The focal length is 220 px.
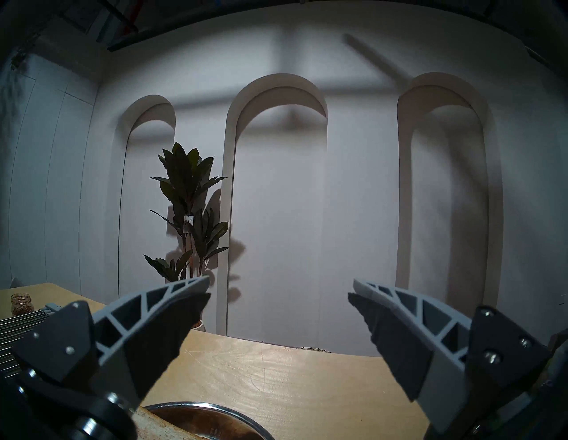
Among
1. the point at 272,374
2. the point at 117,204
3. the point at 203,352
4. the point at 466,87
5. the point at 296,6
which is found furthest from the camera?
the point at 117,204

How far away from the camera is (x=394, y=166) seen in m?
1.424

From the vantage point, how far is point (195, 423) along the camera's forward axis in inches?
8.01

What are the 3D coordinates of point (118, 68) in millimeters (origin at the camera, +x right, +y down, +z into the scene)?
(-1837, -1721, 1976)

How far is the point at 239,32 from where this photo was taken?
5.573 feet

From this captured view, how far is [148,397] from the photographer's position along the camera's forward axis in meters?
0.250

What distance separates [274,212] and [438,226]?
127.7cm

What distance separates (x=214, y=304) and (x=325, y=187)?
4.027ft

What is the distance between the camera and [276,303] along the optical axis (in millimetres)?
1750

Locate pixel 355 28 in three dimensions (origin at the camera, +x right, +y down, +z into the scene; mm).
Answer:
(609, -1571, 1505)

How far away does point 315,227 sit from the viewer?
5.584 ft

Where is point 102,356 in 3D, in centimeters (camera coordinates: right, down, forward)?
(-5.2, 3.9, 5.1)

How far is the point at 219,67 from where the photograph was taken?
5.637 ft

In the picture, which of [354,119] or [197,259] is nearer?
[354,119]

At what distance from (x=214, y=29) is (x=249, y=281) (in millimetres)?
2342

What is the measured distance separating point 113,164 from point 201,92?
1.177 meters

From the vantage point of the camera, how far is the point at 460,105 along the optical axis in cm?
149.5

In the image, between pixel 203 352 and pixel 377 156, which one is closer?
pixel 203 352

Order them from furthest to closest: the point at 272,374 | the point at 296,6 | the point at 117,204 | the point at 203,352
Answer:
1. the point at 117,204
2. the point at 296,6
3. the point at 203,352
4. the point at 272,374

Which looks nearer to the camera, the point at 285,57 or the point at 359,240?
the point at 359,240

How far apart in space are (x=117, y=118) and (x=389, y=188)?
259.6 centimetres

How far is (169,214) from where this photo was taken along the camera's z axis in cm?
177.3

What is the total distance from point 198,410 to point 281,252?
5.084ft
